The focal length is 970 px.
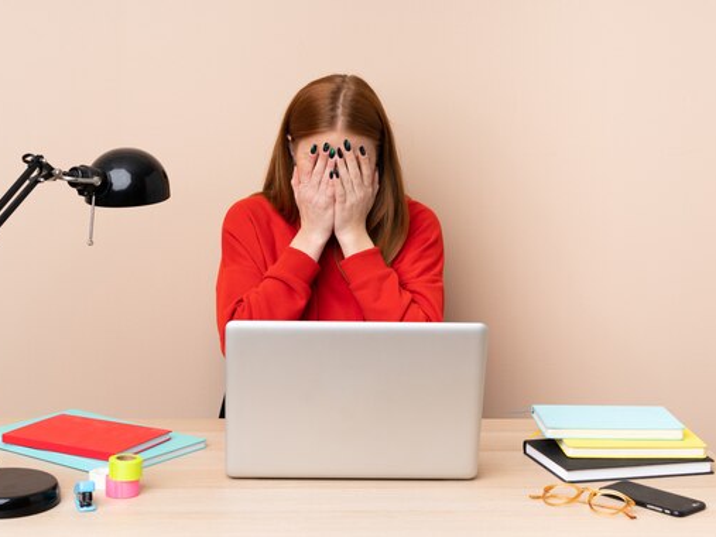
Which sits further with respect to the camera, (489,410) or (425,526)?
(489,410)

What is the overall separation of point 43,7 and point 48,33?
0.06m

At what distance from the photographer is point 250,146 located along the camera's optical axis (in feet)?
7.59

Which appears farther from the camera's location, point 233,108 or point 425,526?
point 233,108

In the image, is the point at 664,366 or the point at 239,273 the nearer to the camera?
the point at 239,273

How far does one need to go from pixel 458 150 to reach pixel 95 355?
1.02 meters

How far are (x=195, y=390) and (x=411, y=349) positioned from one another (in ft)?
3.93

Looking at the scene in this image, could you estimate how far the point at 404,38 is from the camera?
232 centimetres

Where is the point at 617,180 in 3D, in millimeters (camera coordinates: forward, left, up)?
(2385, -637, 217)

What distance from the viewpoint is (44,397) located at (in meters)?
2.34

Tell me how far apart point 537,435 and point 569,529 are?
1.38ft

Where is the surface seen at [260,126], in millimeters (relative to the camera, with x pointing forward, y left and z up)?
(2307, 234, 340)

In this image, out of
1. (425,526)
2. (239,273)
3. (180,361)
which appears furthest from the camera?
(180,361)

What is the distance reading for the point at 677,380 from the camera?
2470 millimetres

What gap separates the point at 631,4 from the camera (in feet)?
7.69

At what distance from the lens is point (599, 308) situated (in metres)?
2.43

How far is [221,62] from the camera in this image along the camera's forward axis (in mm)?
2279

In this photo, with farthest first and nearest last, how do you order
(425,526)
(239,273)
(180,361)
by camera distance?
(180,361), (239,273), (425,526)

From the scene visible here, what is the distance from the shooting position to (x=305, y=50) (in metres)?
2.30

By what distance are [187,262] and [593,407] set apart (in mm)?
1106

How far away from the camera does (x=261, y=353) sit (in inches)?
51.3

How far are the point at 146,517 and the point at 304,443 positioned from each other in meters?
0.24

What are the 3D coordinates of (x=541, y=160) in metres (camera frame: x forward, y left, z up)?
(2.38, -0.45, 0.26)
